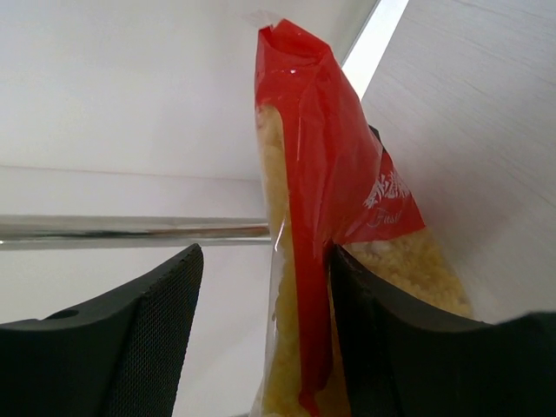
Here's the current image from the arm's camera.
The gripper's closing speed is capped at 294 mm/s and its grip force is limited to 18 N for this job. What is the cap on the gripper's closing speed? The closing speed is capped at 294 mm/s.
is the camera less than 200 mm away from the red-topped bag near [304, 138]
Write 1 for yes and 0 for no. 1
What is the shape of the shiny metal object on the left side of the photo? It is a long, straight rod.
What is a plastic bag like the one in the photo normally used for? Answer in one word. Packaging
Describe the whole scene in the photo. Two dark gripper fingers are at the bottom of the view, around a glossy plastic bag that is red at the top and tan below. A shiny metal bar and pale surfaces are on the left, and a light grey surface is on the right.
